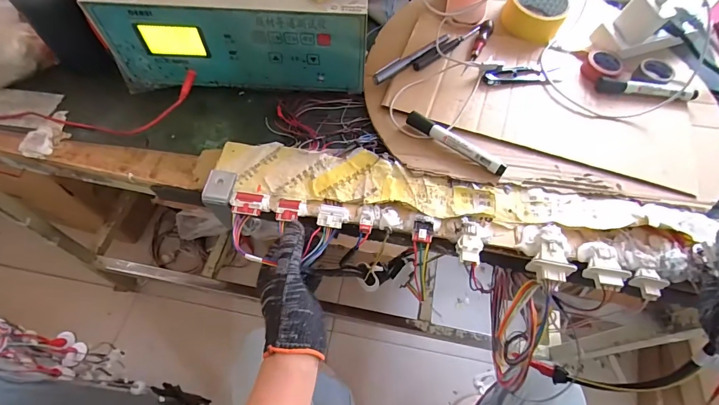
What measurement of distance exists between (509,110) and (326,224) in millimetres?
286

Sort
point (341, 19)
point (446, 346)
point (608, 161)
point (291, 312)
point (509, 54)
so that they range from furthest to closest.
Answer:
point (446, 346) → point (509, 54) → point (608, 161) → point (341, 19) → point (291, 312)

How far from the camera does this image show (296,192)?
42.9 cm

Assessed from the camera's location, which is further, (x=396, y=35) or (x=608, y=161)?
(x=396, y=35)

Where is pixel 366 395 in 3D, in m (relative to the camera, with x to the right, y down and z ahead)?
(0.021, 0.547, 1.066)

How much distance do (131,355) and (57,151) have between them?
2.824ft

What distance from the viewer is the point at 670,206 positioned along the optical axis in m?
0.43

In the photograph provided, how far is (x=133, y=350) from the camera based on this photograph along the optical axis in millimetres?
1110

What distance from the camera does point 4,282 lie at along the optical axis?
130.8 cm

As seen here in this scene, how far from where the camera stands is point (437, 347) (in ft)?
3.51

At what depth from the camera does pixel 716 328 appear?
12.47 inches

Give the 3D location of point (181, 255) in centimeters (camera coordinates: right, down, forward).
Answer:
(-57.0, 17.1, 120.3)

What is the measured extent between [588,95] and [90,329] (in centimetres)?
135.3

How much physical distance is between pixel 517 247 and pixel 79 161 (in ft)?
1.75

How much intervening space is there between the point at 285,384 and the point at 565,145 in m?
0.42

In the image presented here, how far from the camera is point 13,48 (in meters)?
0.49

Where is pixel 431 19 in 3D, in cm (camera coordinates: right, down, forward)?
(10.8, -27.5, 56.5)

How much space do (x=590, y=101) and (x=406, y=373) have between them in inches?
34.18

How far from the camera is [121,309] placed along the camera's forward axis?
3.681 feet

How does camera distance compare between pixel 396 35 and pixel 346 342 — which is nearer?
pixel 396 35

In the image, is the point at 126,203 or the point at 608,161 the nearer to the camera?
the point at 608,161

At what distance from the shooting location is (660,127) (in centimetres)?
48.0

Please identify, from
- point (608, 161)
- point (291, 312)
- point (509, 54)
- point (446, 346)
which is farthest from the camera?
point (446, 346)
